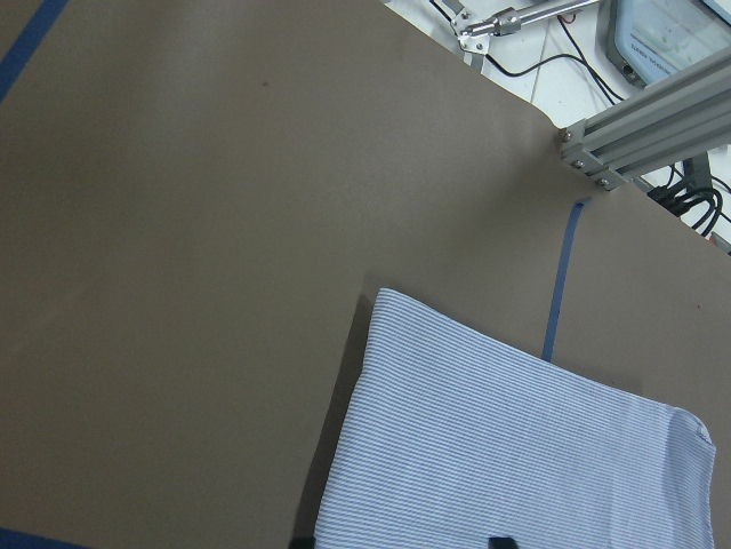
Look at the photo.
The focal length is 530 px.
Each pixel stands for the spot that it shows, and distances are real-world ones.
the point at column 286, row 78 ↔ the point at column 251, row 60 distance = 1.0 inches
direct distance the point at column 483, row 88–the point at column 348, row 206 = 6.8 inches
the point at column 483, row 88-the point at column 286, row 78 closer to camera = the point at column 286, row 78
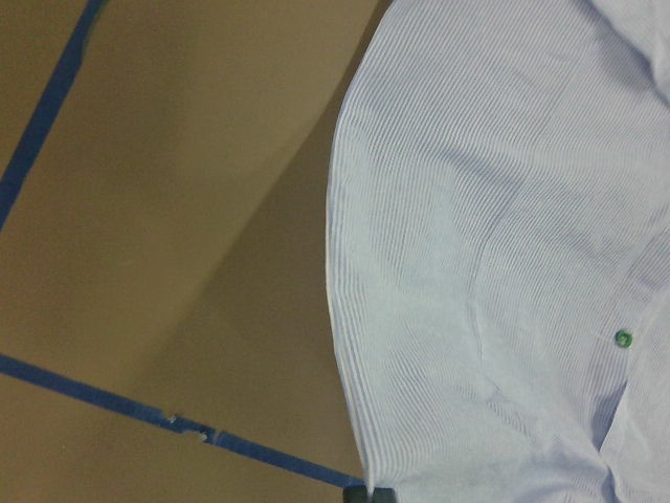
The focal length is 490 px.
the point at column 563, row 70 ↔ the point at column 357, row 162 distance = 6.2 inches
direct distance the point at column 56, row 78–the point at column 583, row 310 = 14.7 inches
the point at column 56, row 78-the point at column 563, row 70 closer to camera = the point at column 56, row 78
